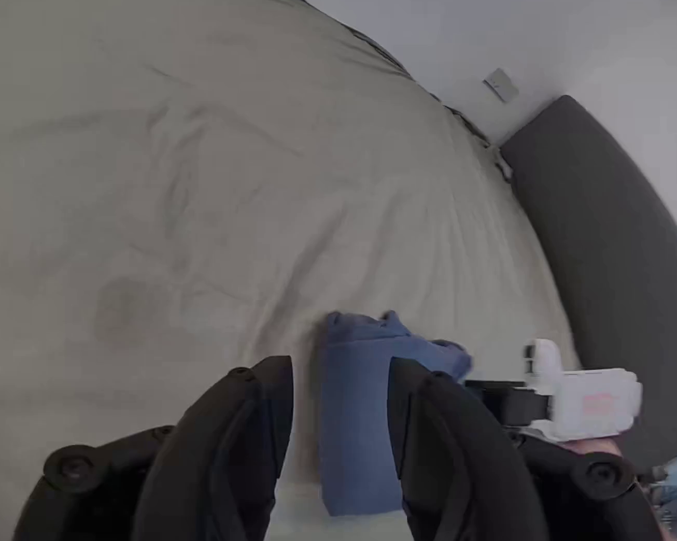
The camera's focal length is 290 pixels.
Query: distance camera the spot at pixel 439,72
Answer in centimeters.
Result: I'd say 98.9 centimeters.
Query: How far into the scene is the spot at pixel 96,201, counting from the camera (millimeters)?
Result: It's 174 millimeters away.
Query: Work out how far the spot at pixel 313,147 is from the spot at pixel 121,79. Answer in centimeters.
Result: They're about 25.9 centimeters apart.
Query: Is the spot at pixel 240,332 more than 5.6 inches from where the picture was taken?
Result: Yes
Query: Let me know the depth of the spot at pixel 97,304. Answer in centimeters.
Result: About 15.2 centimeters from the camera.
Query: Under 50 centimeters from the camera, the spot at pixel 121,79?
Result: Yes
